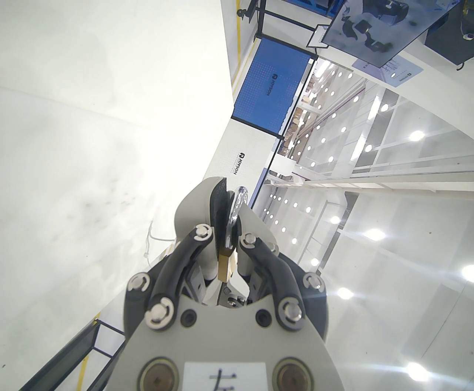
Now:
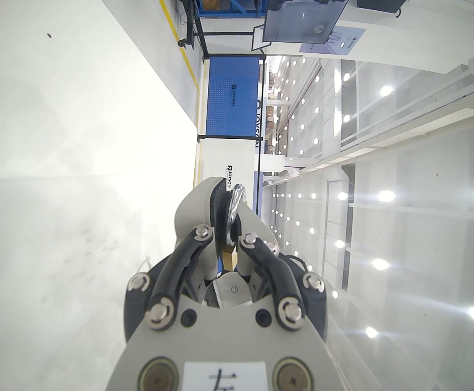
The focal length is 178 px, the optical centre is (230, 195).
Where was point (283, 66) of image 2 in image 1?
[328, 73]
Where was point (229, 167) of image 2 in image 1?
[242, 155]
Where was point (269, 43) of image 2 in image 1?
[325, 46]
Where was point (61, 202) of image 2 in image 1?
[104, 143]
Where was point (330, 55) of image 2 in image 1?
[379, 81]
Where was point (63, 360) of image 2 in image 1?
[51, 301]
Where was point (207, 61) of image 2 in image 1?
[258, 40]
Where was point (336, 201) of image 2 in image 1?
[327, 222]
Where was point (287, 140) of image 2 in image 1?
[304, 148]
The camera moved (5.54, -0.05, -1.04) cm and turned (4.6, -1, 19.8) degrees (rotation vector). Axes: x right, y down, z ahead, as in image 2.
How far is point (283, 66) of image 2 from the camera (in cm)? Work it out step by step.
Match in image 1: (328, 73)
Lens distortion: too large to triangulate
Depth by eye ~ 820.2 cm
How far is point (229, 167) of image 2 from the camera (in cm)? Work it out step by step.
Match in image 1: (242, 155)
Lens distortion: small
With the camera's turn undone = (242, 155) rotated by (-4.6, 1, -19.8) degrees = (233, 167)
Parallax in x = 233 - 229 = 4 px, too small to triangulate
Depth by eye ~ 314.9 cm
